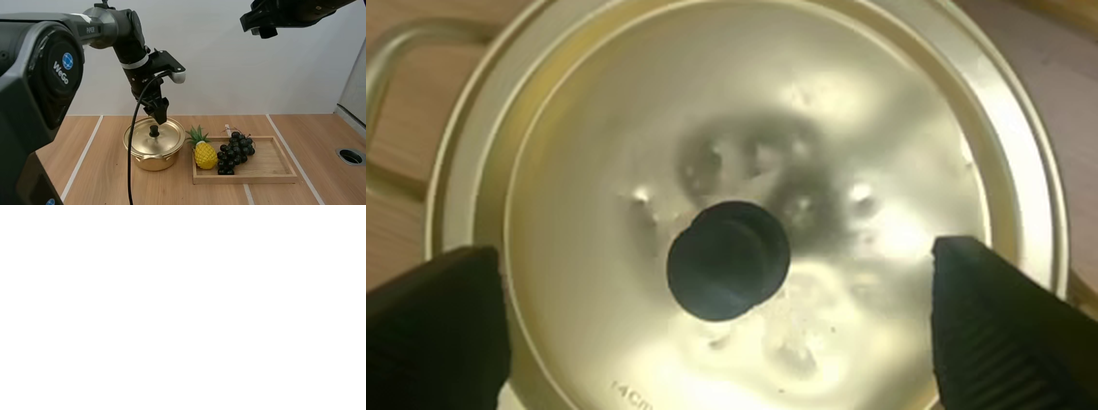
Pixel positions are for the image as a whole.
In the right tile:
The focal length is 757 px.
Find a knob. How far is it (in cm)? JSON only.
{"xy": [729, 257], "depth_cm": 17.2}
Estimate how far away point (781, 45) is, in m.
0.200
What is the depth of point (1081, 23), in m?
0.250
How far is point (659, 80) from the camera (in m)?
0.204
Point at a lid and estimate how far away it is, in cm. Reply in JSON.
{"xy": [756, 106], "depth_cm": 19.9}
